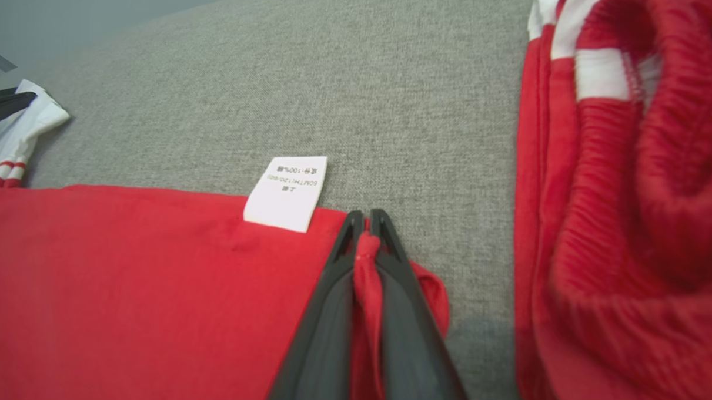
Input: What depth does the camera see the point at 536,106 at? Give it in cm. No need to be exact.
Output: approximately 10 centimetres
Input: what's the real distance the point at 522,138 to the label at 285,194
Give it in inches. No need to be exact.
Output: approximately 3 inches
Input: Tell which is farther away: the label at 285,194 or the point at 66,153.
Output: the point at 66,153
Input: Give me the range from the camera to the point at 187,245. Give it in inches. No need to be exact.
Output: approximately 4 inches
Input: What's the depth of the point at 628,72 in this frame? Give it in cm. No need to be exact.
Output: approximately 8 centimetres
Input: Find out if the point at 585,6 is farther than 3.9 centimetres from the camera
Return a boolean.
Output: true
